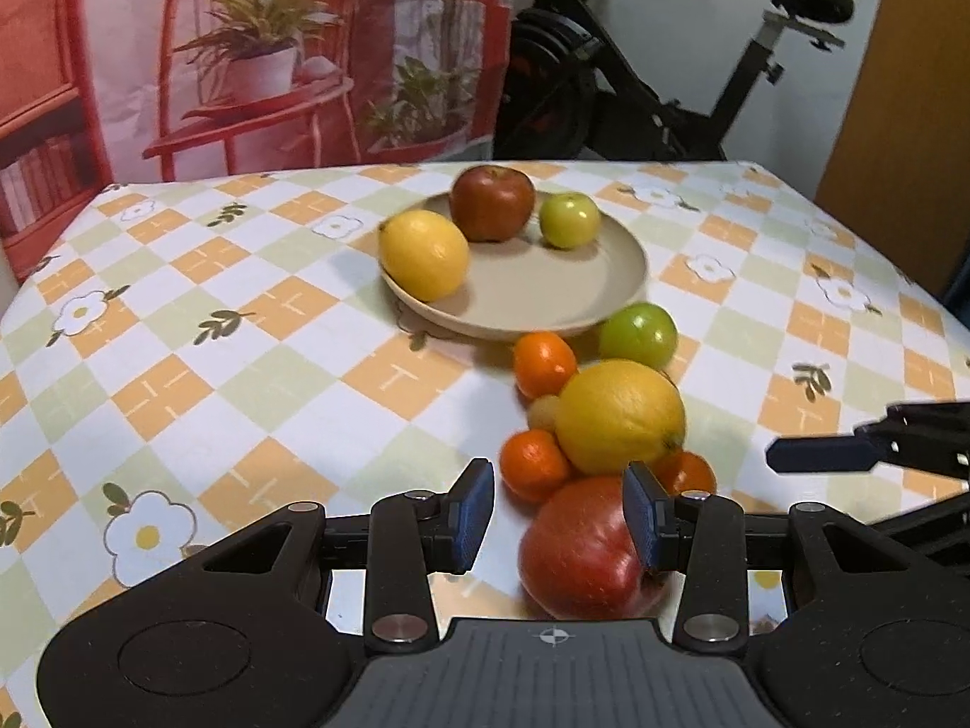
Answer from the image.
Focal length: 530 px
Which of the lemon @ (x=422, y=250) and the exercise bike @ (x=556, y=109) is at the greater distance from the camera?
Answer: Probably the exercise bike.
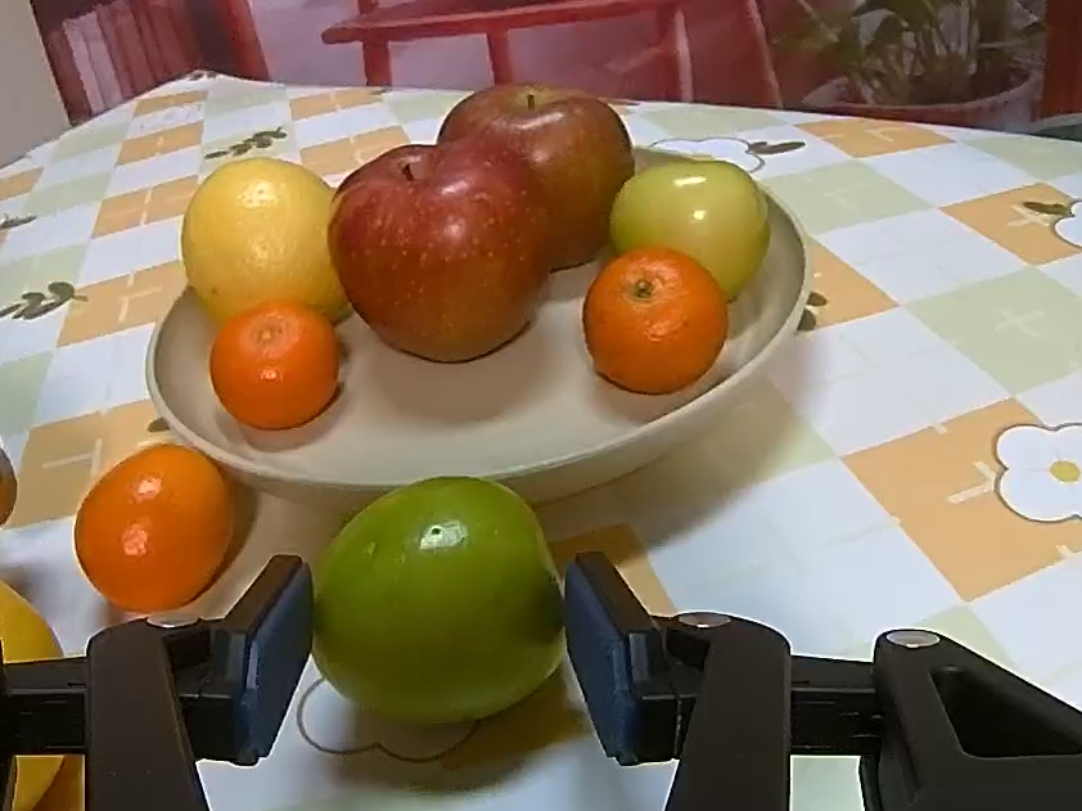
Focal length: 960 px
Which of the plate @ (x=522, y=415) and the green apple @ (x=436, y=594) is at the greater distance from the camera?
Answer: Probably the plate.
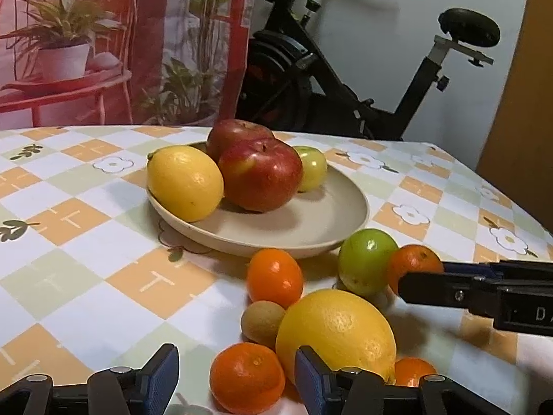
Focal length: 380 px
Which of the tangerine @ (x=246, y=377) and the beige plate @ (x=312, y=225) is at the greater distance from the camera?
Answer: Probably the beige plate.
